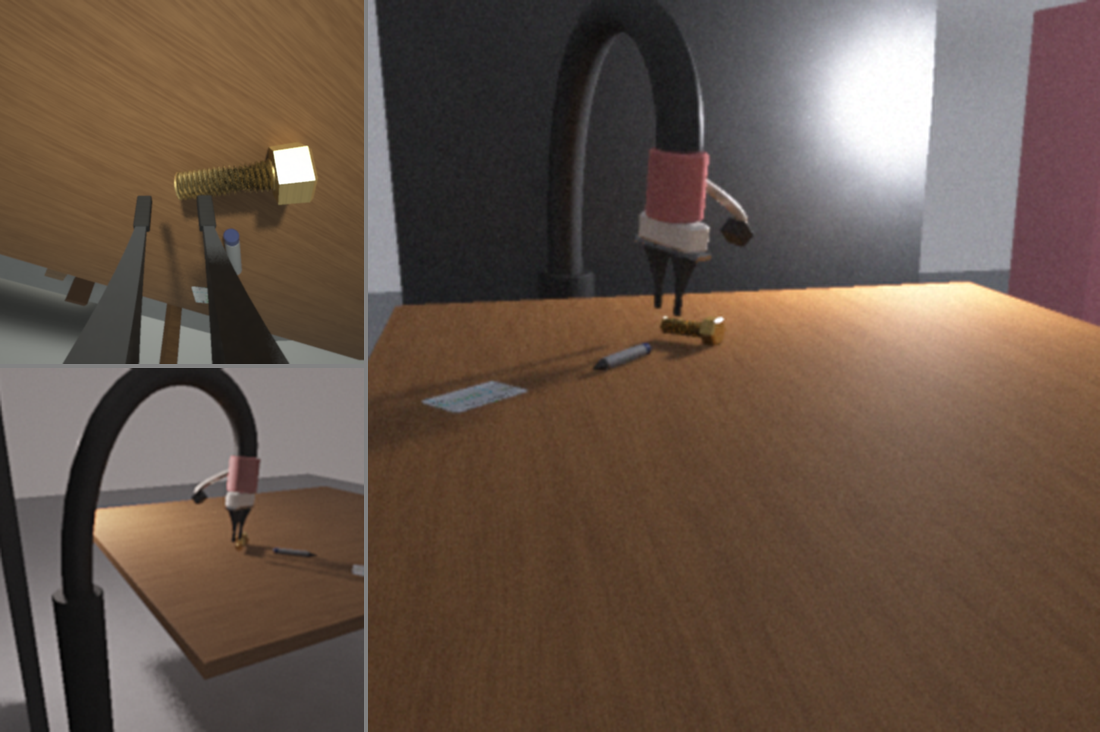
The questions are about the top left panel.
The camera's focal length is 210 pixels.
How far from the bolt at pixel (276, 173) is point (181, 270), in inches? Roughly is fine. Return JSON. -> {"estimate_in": 9}
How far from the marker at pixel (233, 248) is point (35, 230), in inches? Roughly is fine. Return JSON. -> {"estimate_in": 9}
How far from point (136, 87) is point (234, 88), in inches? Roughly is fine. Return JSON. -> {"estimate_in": 2}
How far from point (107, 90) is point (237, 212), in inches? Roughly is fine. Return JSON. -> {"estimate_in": 5}
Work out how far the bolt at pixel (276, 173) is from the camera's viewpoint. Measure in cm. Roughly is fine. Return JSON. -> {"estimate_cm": 12}
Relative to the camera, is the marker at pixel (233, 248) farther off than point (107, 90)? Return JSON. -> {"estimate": true}
